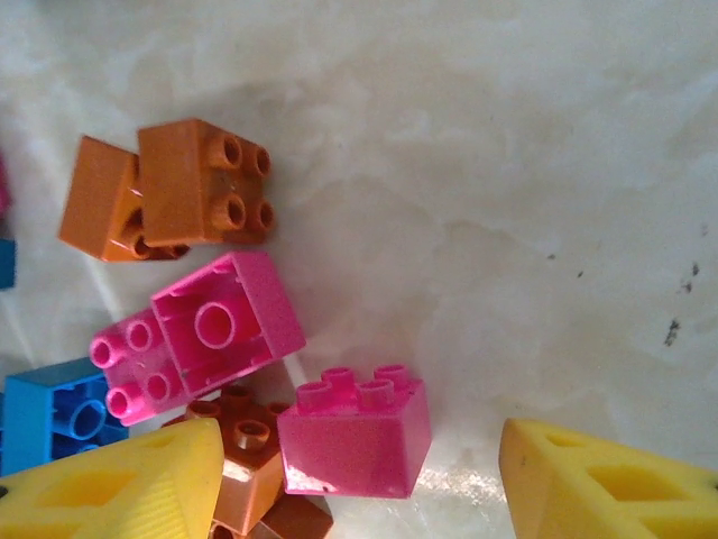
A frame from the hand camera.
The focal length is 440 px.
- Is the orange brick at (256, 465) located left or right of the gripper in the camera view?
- left
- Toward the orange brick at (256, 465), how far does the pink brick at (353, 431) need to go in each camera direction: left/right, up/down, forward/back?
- 0.025 meters to the left, then 0.013 meters down, then 0.011 meters forward
